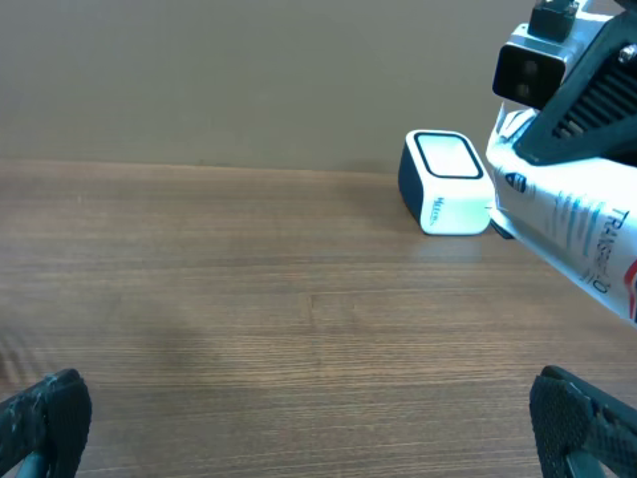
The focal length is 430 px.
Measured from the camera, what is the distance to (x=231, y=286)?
39.2 cm

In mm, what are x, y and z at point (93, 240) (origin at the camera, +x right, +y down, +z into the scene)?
(-226, 2, 428)

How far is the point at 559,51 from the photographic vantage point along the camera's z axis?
0.786 ft

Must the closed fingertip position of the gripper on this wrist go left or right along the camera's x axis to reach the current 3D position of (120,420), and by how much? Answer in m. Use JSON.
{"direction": "left", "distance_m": 0.123}

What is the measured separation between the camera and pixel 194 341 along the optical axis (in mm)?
329

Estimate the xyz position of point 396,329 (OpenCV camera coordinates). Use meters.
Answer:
(0.065, 0.077, 0.364)

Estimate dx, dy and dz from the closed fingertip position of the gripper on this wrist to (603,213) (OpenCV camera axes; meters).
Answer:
(0.104, -0.043, 0.058)

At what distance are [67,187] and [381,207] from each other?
15.23 inches

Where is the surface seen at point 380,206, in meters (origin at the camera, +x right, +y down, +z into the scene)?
(0.078, -0.041, 0.552)

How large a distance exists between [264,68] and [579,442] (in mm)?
547

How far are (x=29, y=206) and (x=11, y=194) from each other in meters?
0.038

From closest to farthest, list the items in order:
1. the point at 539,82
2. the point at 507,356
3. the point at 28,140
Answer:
the point at 539,82
the point at 507,356
the point at 28,140

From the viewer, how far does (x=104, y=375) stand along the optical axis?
0.966ft

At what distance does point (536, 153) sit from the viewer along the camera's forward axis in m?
0.184

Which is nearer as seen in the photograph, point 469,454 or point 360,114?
point 469,454

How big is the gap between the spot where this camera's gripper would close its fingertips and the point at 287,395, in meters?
0.217

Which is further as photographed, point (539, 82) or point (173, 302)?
point (173, 302)

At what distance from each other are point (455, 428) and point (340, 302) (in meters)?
0.141

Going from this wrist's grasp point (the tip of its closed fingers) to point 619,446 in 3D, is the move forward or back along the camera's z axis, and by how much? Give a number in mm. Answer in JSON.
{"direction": "back", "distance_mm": 27}

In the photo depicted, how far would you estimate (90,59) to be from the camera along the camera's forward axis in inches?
20.32

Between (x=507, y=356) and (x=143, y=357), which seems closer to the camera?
(x=143, y=357)

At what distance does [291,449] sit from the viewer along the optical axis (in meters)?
0.264

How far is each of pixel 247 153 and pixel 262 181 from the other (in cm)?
5.4

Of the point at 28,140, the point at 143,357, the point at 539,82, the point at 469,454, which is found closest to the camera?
the point at 539,82

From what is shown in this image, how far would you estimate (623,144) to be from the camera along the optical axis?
0.579ft

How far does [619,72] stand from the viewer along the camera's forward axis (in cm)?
19.2

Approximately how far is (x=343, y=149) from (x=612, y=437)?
574 mm
